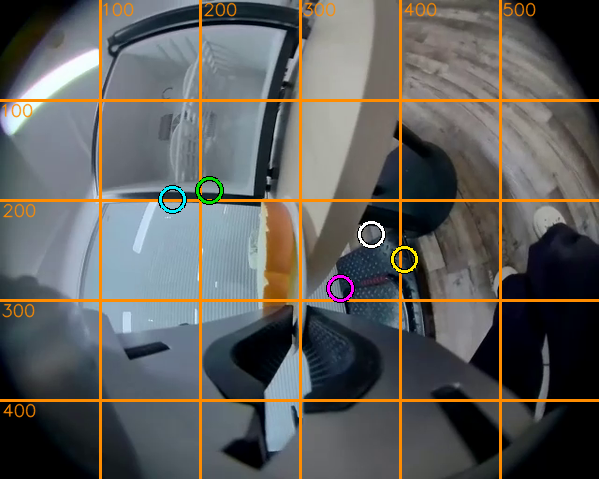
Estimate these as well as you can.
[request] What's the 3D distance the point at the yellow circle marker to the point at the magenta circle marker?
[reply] about 0.517 meters
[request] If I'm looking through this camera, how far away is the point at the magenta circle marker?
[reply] about 0.975 meters
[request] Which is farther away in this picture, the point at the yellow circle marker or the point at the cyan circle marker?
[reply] the point at the yellow circle marker
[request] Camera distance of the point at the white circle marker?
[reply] about 0.913 meters
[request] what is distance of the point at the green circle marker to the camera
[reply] about 0.244 meters
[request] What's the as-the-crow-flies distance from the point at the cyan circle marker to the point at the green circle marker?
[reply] about 0.084 meters
